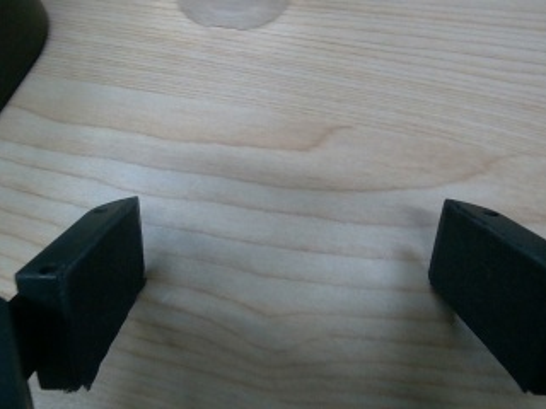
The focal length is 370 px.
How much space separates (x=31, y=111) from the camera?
0.12m

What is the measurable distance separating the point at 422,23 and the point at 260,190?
0.10 meters

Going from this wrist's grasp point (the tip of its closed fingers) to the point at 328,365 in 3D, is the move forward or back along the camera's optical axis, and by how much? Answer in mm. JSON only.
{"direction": "back", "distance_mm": 21}

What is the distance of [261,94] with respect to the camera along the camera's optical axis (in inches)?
5.16

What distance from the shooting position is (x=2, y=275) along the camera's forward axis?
9.7 cm

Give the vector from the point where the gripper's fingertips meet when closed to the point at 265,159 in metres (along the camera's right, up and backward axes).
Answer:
(-0.004, 0.021, -0.006)

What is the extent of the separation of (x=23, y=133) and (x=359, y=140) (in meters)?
0.11

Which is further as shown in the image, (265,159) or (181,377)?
(265,159)

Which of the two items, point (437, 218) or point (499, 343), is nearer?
point (499, 343)

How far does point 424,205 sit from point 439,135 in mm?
28

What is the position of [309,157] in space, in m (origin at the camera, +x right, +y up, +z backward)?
(0.011, 0.015, -0.119)

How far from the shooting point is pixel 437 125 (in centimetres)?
12.8

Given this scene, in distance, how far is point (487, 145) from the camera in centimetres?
12.5

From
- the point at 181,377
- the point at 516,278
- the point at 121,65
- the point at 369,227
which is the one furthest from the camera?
the point at 121,65

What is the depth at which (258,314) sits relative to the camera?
0.315 feet

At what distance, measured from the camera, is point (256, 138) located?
0.12 meters

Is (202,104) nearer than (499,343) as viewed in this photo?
No

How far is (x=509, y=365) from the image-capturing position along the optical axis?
6.9cm

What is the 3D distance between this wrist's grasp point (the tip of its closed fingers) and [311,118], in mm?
40

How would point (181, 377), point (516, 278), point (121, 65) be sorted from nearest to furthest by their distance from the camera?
point (516, 278) → point (181, 377) → point (121, 65)

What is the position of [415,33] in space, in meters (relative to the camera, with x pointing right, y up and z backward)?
(0.056, 0.068, -0.149)

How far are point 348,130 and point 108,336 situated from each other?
9.4cm

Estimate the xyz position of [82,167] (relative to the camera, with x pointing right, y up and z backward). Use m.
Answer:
(-0.060, 0.012, -0.114)

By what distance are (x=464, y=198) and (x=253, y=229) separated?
0.212ft

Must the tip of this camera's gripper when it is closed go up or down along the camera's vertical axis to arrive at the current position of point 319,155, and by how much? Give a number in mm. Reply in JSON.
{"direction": "up", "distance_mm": 22}

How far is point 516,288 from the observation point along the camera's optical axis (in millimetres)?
68

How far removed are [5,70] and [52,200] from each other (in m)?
0.05
